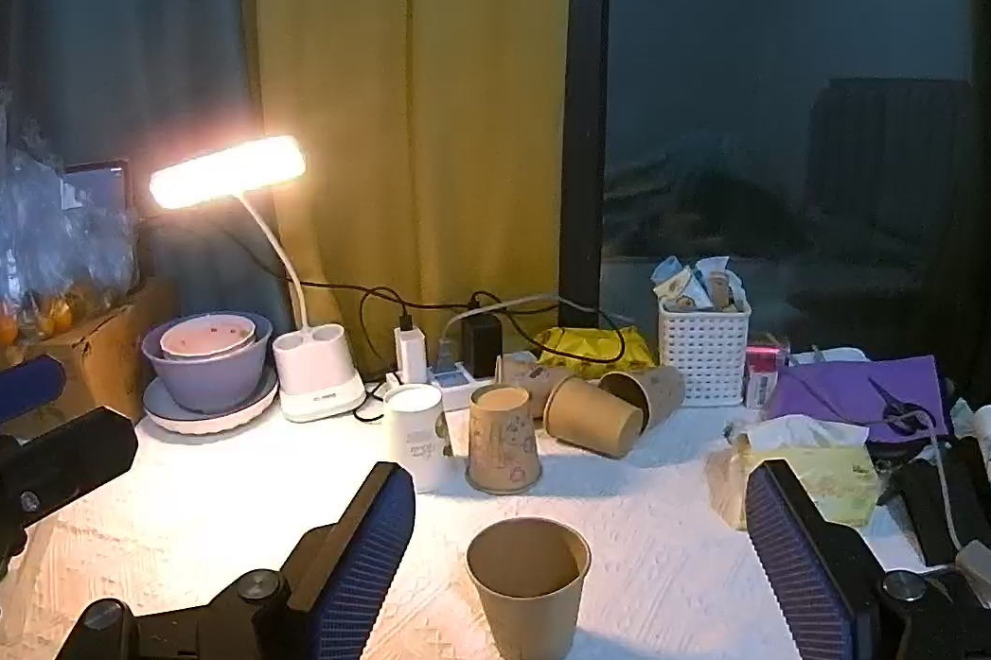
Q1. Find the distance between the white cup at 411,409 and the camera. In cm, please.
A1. 49

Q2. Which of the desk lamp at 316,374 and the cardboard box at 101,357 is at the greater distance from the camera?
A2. desk lamp

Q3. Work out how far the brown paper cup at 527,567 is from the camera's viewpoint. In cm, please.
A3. 35

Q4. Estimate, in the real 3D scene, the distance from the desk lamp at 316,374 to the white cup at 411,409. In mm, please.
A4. 218

